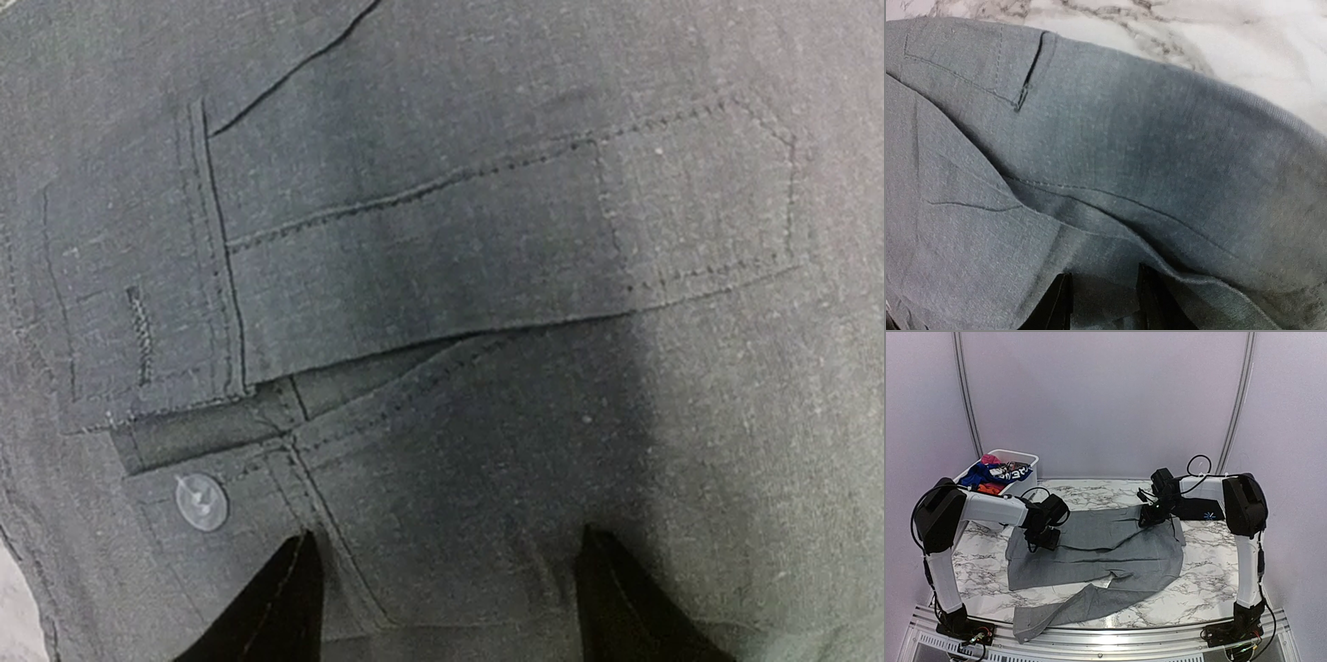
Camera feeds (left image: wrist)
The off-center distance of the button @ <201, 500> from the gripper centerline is 55 mm to the left.
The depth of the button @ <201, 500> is 112 mm.
